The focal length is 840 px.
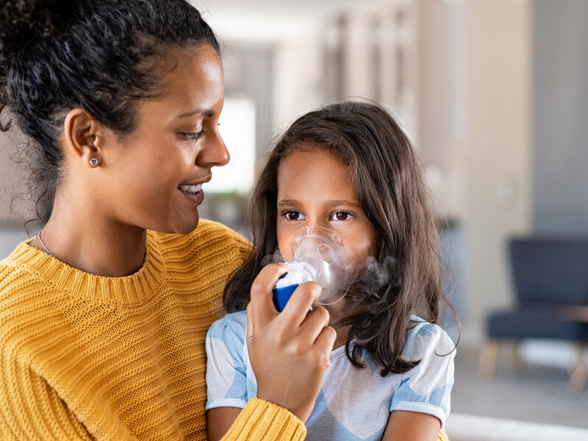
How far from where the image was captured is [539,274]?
6260mm

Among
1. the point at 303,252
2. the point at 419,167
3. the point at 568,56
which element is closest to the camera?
the point at 303,252

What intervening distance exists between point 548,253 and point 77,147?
555cm

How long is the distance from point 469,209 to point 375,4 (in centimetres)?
204

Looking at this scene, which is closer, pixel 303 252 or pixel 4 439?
pixel 4 439

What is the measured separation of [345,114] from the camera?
4.56ft

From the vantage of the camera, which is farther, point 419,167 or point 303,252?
point 419,167

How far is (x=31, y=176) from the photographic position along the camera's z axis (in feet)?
4.25

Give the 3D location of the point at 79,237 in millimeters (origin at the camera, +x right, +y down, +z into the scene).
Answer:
(-312, 24, 1219)

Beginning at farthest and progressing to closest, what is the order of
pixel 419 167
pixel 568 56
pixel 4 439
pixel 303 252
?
pixel 568 56 → pixel 419 167 → pixel 303 252 → pixel 4 439

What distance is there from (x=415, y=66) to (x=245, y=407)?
20.8 ft

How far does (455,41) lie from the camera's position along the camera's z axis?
743 cm

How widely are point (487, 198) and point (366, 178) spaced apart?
626 cm

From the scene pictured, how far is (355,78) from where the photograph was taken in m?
7.83

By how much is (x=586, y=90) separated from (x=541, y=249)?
1.29 m

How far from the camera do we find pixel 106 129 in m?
1.13

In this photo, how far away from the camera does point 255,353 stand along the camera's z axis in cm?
107

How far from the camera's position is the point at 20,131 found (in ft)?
4.13

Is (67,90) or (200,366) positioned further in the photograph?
(200,366)

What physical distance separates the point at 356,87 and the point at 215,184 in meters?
2.97

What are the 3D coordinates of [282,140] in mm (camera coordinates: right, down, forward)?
(-19, -136, 1425)

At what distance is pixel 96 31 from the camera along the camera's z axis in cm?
111

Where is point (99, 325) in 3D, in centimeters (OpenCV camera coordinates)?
(-27, 15, 118)
